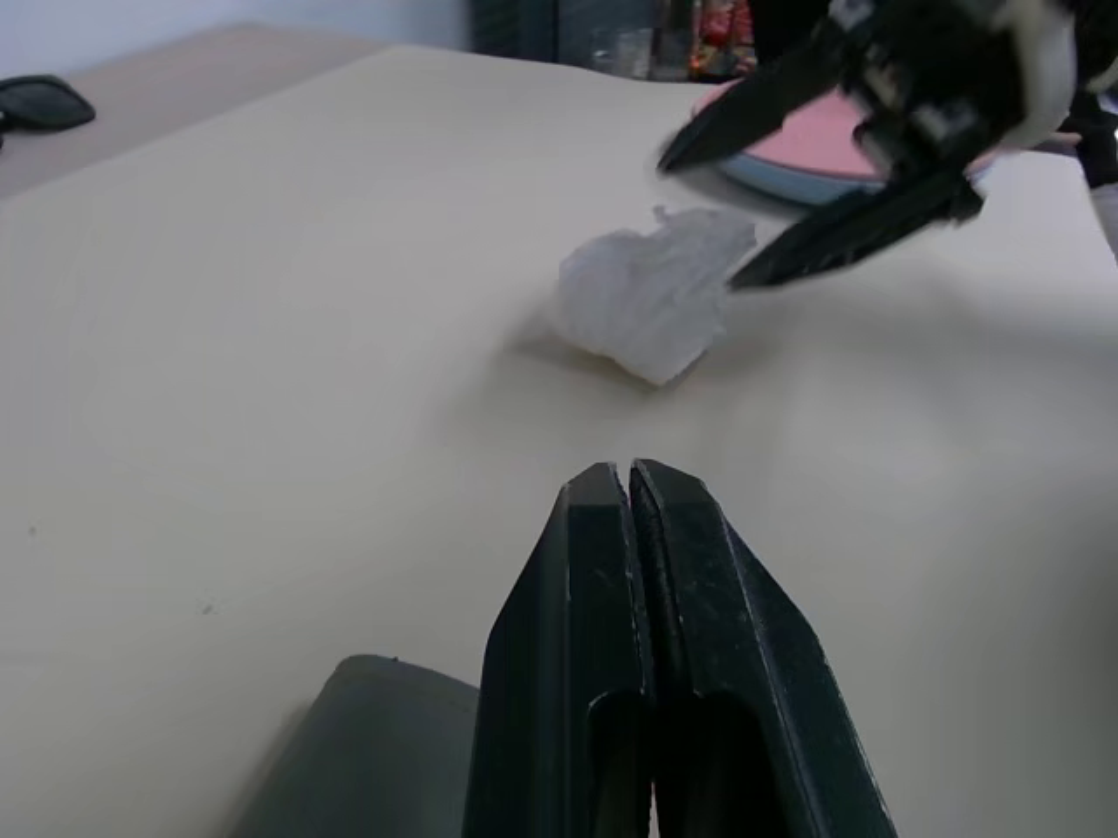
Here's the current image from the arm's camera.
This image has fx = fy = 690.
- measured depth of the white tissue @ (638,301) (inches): 11
